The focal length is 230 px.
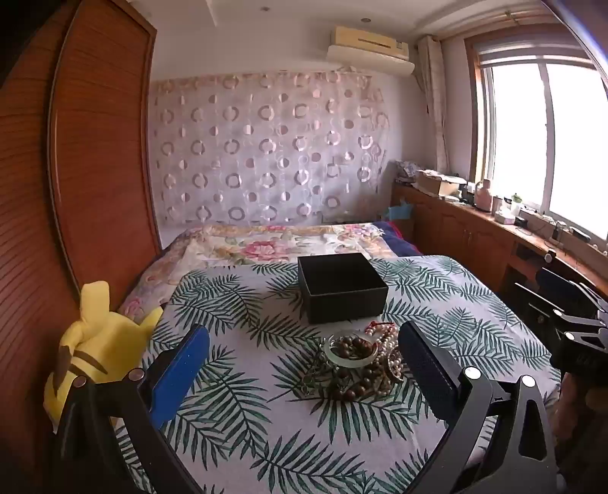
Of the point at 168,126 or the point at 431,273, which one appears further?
the point at 168,126

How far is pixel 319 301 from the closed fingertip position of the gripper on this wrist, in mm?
203

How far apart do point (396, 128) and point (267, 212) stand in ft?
5.181

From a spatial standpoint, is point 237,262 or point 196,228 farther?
point 196,228

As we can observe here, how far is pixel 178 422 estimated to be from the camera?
0.617 ft

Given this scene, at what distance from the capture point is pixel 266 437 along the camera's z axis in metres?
0.191

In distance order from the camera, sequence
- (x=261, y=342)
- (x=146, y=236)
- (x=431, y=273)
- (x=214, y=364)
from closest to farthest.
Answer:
(x=214, y=364) < (x=261, y=342) < (x=431, y=273) < (x=146, y=236)

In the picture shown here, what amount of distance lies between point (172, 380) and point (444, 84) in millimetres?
2665

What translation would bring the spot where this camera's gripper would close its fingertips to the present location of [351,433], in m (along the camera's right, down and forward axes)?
(0.051, 0.151, 0.063)

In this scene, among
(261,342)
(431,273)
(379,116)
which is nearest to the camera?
(261,342)

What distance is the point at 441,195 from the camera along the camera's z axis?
1.605 metres

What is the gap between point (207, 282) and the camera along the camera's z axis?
456 mm

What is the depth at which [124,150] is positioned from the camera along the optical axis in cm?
77.7

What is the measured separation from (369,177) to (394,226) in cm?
82.1

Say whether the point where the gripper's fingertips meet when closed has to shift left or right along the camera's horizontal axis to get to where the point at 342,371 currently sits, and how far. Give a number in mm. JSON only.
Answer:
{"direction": "right", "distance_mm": 46}

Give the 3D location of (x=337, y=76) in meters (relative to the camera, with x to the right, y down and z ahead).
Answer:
(0.318, -1.710, 1.700)

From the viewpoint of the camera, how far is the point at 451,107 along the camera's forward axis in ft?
5.115

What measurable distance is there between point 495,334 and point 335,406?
0.312 m

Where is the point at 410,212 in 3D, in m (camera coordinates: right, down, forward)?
(0.957, -0.409, 1.927)

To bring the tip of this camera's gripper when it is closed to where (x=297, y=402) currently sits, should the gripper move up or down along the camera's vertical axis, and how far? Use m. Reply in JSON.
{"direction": "down", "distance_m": 0.131}

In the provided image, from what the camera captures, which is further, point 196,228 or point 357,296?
point 196,228

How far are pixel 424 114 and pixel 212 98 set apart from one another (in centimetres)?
215.7

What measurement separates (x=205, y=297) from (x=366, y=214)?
2.157 metres

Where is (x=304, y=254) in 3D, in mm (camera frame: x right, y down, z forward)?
(6, -23, 1235)

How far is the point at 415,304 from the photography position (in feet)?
1.280

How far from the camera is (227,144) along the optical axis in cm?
185.2

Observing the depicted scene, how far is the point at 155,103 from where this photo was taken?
1509 mm
